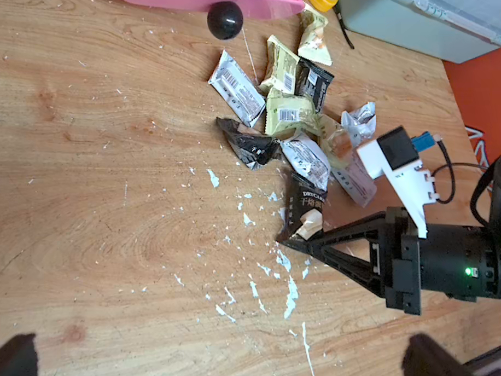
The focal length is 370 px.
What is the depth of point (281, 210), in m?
0.402
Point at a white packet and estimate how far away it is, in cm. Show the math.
Position in the image: (229, 81)
Opposite edges: (216, 66), (259, 115)
Size in pixels = sqrt((259 - 216)^2 + (115 - 66)^2) = 65 px
True size: about 7.0 cm
Distance = focal length * true size / size in pixels = 370 * 7.0 / 65 = 39.8 cm
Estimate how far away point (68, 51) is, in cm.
32.6
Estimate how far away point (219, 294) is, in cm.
32.8
